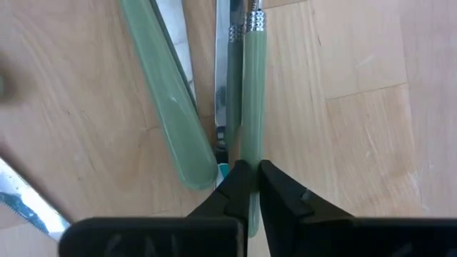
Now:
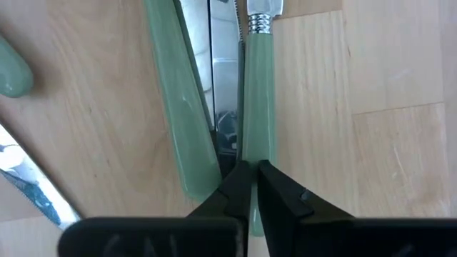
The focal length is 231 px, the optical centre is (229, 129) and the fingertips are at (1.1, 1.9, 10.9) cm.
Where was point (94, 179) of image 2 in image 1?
[78, 182]
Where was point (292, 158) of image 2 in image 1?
[272, 143]
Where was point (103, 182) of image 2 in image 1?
[88, 184]
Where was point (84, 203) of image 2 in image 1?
[70, 206]
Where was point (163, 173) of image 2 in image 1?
[148, 171]
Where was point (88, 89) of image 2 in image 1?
[65, 91]
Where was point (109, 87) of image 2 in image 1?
[86, 88]
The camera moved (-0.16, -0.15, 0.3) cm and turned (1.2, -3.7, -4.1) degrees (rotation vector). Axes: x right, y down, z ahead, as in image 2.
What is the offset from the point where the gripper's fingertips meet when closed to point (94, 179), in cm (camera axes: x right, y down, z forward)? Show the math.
Match in image 1: (78, 182)
Lens distortion: small
With the camera's turn undone = (78, 182) rotated by (-1.2, 3.7, 4.1) degrees = (94, 175)
Parallax in y = 175 - 179 = -4 px, too small to triangulate
Depth by eye ≈ 10.6 cm
Right of the camera = (x - centre x) × depth / focal length = (94 - 229) × 10.6 / 231 = -6.2 cm
Down from the camera = (y - centre y) × depth / focal length = (179 - 129) × 10.6 / 231 = 2.3 cm
Offset = (right, down, depth) - fingertips = (-6.2, 2.3, 10.6) - (1.1, 1.9, 10.9) = (-7.3, 0.4, -0.3) cm
Between the fingers? no
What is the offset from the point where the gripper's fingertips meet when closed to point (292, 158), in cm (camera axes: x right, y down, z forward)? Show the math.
Match in image 1: (272, 143)
Lens distortion: small
With the camera's turn undone = (272, 143) rotated by (-1.2, 3.7, 4.1) degrees = (286, 152)
Parallax in x = 286 - 292 = -6 px, too small to triangulate
Depth by eye ≈ 9.8 cm
Right of the camera = (x - centre x) × depth / focal length = (292 - 229) × 9.8 / 231 = 2.7 cm
Down from the camera = (y - centre y) × depth / focal length = (158 - 129) × 9.8 / 231 = 1.2 cm
Offset = (right, down, depth) - fingertips = (2.7, 1.2, 9.8) - (1.1, 1.9, 10.9) = (1.6, -0.7, -1.1) cm
Between the fingers? yes
